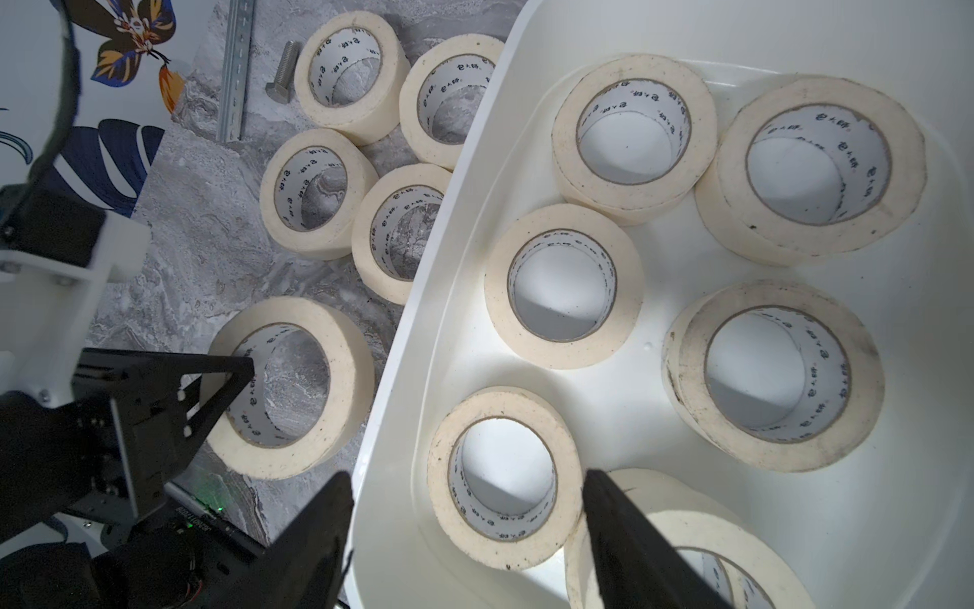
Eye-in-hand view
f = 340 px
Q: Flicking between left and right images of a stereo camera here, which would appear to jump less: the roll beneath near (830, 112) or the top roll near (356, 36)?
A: the top roll
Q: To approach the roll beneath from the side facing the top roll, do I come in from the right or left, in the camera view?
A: left
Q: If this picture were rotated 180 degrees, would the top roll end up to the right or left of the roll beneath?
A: right
